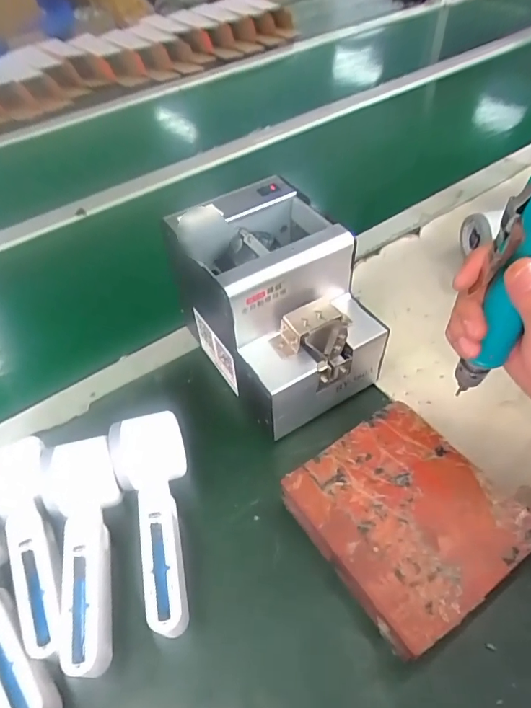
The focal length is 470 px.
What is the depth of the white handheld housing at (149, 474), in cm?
36.4
